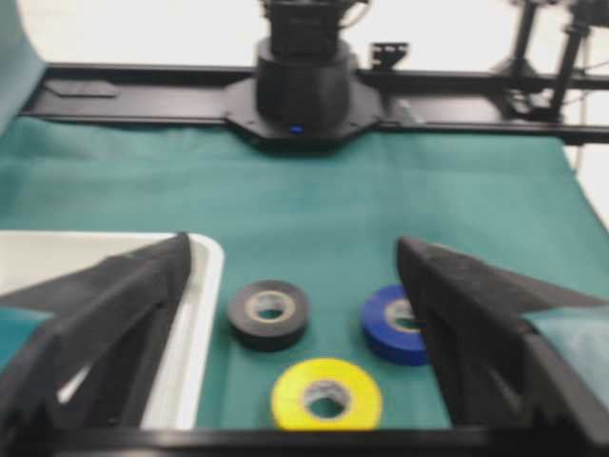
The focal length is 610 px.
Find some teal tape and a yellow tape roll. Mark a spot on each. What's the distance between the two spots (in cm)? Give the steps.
Teal tape: at (576, 330), depth ≈ 9.3 cm
Yellow tape roll: at (309, 381), depth ≈ 44.5 cm
Difference across the image ≈ 10.5 cm
Depth difference = 44.5 - 9.3 = 35.2 cm
Total distance = sqrt(difference across the image^2 + depth difference^2) = sqrt(10.5^2 + 35.2^2) = 36.7 cm
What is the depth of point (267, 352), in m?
0.491
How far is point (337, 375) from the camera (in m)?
0.449
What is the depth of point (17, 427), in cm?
8.8
